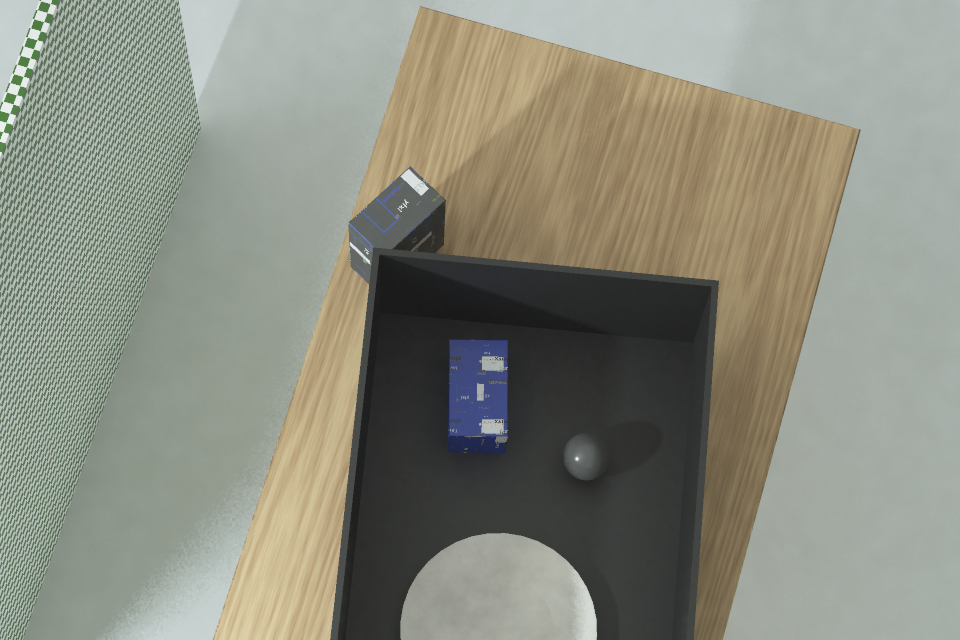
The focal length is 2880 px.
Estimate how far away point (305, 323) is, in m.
4.25
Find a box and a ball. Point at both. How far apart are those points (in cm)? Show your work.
Box: at (398, 222), depth ~ 339.4 cm
Ball: at (586, 456), depth ~ 341.8 cm
Difference across the image ~ 35.5 cm
Depth difference = 341.8 - 339.4 = 2.4 cm
Total distance = sqrt(difference across the image**2 + depth difference**2) = sqrt(35.5**2 + 2.4**2) = 35.6 cm
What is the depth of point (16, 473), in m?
3.73
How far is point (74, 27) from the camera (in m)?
3.34
